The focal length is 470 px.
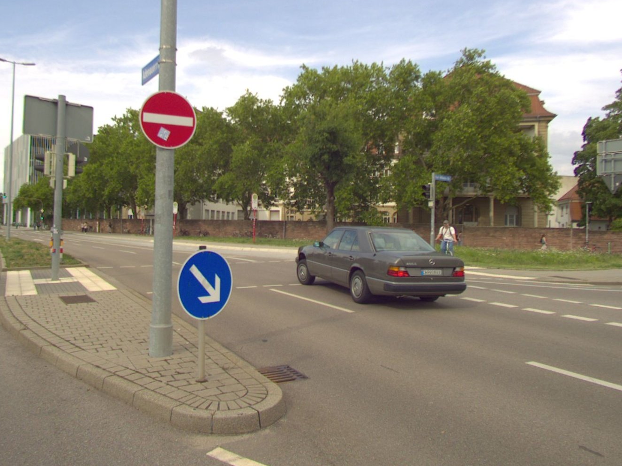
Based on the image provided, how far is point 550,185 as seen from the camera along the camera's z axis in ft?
155

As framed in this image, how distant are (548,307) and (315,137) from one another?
22.8m

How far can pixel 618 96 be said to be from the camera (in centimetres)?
6154

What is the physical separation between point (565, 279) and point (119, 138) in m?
60.5

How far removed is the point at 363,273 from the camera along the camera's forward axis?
8.83 metres

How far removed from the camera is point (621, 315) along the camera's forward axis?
842 centimetres

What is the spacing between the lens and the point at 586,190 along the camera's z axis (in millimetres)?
79093

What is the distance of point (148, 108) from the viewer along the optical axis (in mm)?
4580

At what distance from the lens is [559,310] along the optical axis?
886 cm

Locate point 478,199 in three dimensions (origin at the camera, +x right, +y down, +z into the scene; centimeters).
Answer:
(2022, -408, 5986)

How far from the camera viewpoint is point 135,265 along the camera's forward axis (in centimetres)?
1535

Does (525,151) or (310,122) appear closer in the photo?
(310,122)

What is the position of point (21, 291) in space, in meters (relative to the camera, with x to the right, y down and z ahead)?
(-6.13, 1.21, 9.33)

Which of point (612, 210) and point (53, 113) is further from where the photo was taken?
point (612, 210)

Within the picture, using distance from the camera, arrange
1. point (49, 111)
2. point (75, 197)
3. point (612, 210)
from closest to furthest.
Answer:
point (49, 111) → point (75, 197) → point (612, 210)

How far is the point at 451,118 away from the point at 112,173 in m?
41.0

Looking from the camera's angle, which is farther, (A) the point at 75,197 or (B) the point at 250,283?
(A) the point at 75,197

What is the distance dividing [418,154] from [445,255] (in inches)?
1717

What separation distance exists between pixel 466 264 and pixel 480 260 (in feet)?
1.19

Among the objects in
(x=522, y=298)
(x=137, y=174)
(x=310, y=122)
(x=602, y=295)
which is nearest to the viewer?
(x=522, y=298)

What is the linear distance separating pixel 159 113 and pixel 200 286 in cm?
658

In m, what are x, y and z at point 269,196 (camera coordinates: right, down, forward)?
(-5.29, -4.34, 57.63)

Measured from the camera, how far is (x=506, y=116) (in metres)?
43.1
